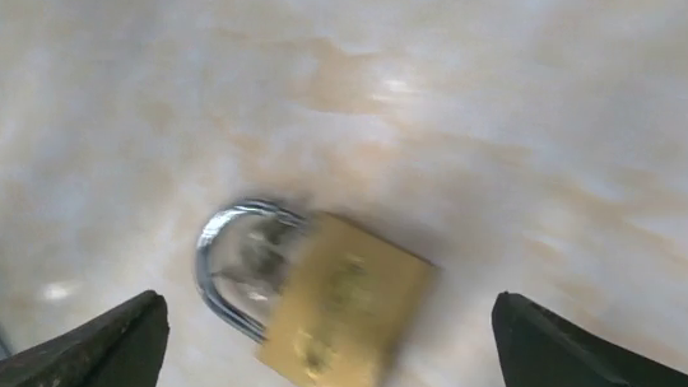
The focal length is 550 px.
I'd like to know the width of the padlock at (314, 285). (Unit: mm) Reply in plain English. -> The span of the padlock at (314, 285) from edge to edge is 65 mm.
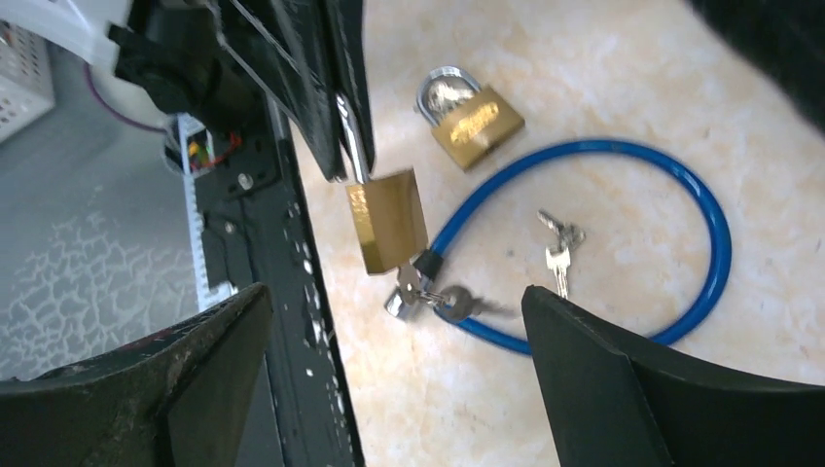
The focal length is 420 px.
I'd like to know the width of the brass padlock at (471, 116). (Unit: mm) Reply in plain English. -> The span of the brass padlock at (471, 116) from edge to edge is 65 mm.
